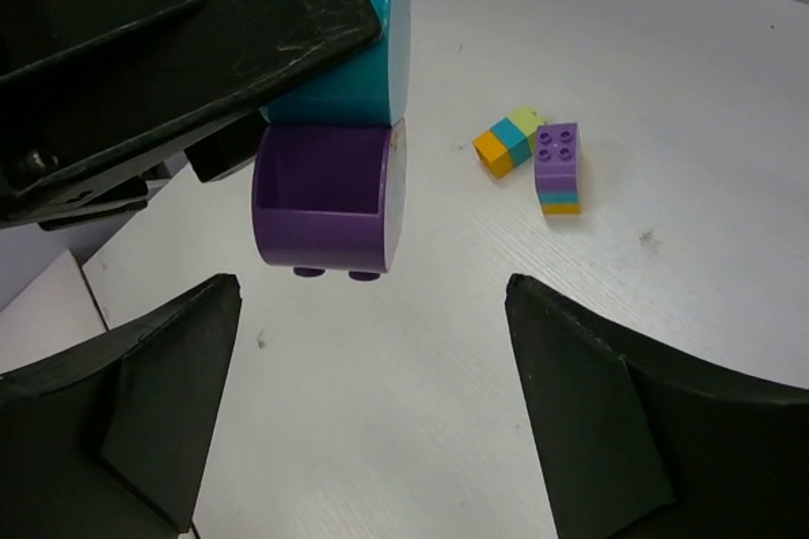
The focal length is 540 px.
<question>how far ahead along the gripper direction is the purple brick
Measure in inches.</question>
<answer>9.1 inches</answer>
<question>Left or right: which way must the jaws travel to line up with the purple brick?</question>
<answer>right</answer>
